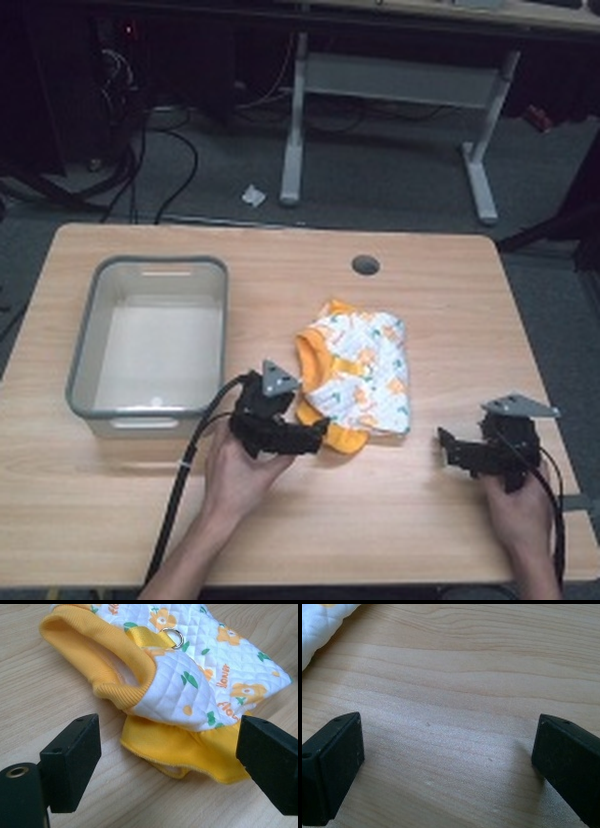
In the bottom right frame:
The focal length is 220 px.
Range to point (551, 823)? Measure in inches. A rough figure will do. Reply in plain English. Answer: Looking through the camera, point (551, 823) is about 4 inches away.
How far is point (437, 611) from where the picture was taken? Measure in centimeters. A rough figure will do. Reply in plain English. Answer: The camera is separated from point (437, 611) by 15 centimeters.
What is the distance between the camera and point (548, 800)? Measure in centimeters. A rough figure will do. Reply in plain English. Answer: Relative to the camera, point (548, 800) sits at a depth of 10 centimeters.
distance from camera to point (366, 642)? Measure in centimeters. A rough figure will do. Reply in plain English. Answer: Relative to the camera, point (366, 642) sits at a depth of 13 centimeters.
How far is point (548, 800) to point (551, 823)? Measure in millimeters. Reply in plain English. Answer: distance from point (548, 800) to point (551, 823) is roughly 9 millimeters
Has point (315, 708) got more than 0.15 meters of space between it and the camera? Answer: nope
